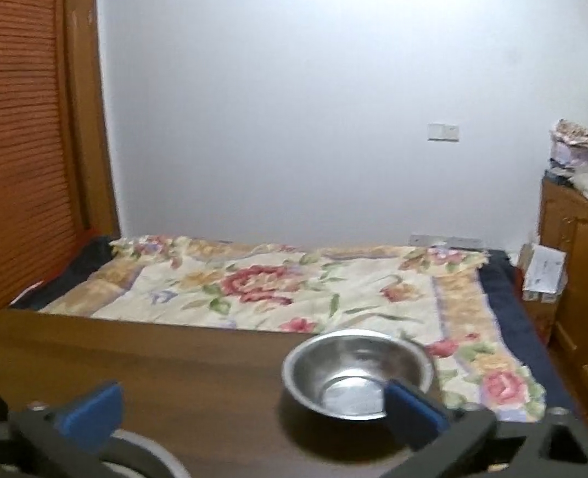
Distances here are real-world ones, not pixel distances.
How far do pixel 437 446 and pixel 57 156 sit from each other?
154.6cm

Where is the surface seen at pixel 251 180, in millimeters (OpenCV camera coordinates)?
(-233, -331, 2281)

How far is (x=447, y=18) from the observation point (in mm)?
1816

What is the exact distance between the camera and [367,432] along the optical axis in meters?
0.325

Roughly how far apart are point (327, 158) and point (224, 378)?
1.872m

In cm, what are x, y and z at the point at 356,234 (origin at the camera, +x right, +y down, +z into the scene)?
(34.5, -2.9, 226.0)

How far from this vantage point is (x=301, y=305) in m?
1.144

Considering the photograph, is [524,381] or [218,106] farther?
[218,106]

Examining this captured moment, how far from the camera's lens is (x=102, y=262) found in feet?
4.480

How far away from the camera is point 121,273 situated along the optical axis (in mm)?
1320

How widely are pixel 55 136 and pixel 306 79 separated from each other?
1.297m

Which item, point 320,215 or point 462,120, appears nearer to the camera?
point 462,120

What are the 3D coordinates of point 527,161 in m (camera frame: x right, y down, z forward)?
(1.273, -0.455, 1.940)

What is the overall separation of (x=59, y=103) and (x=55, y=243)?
52.5cm

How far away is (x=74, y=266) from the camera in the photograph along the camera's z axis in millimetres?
1297

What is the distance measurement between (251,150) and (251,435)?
6.653ft

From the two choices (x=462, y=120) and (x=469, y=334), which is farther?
(x=462, y=120)

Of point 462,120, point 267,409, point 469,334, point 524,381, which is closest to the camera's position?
point 267,409

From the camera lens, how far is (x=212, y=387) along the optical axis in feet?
1.286

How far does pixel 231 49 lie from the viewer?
6.802 feet

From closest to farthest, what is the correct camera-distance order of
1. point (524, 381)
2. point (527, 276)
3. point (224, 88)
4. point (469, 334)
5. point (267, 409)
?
point (267, 409), point (524, 381), point (469, 334), point (527, 276), point (224, 88)

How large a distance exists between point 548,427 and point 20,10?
1572mm

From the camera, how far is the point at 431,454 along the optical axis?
6.7 centimetres
